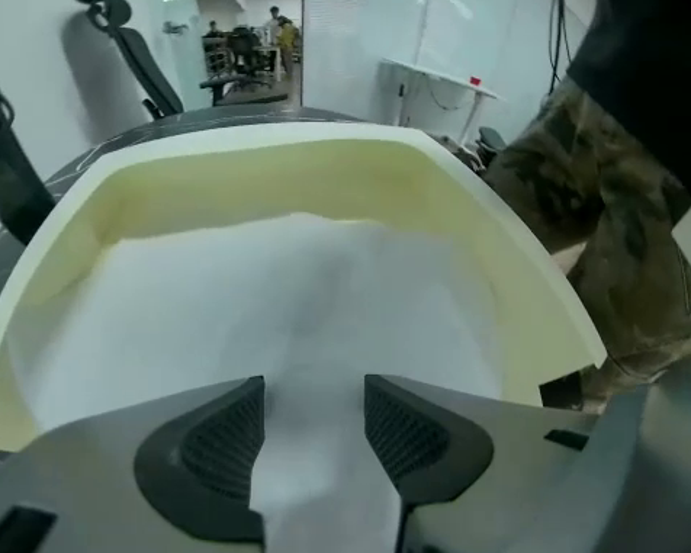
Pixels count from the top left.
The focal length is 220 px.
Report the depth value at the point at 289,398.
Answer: 9.9 cm
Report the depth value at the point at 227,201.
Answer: 15.5 cm
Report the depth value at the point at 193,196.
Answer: 14.3 cm
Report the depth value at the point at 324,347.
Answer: 11.2 cm
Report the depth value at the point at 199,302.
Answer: 12.2 cm
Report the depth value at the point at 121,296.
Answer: 10.8 cm
